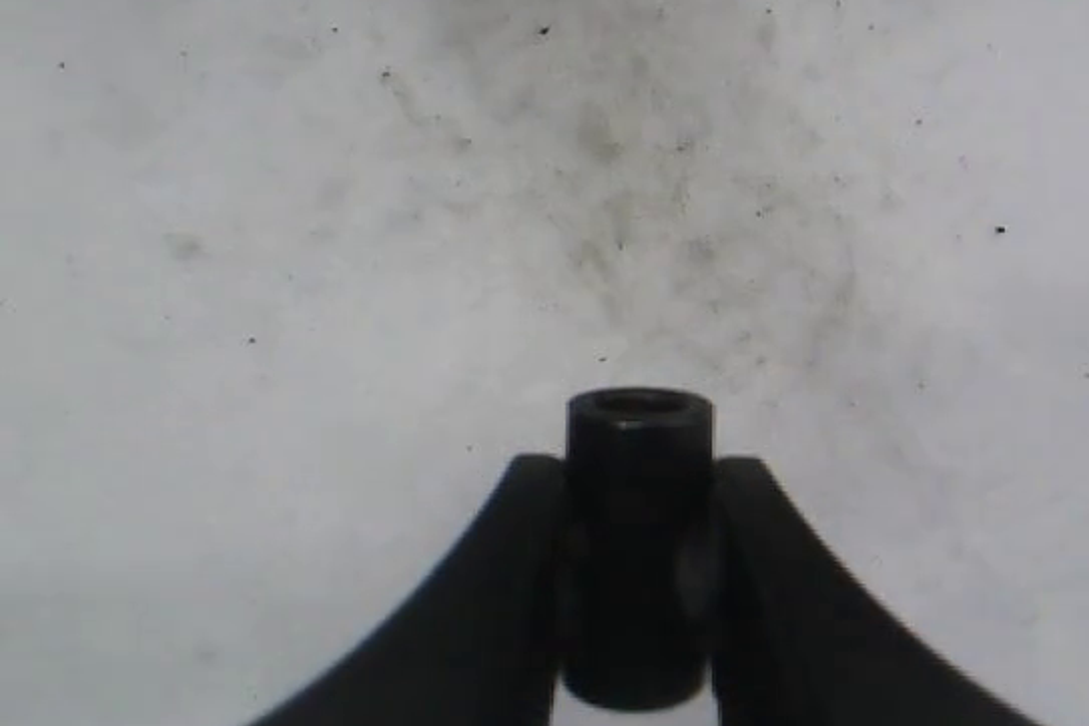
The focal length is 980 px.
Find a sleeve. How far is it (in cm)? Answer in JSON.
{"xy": [638, 610], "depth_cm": 10.6}
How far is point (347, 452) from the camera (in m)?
0.30
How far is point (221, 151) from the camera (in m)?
0.31
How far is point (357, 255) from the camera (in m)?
0.31
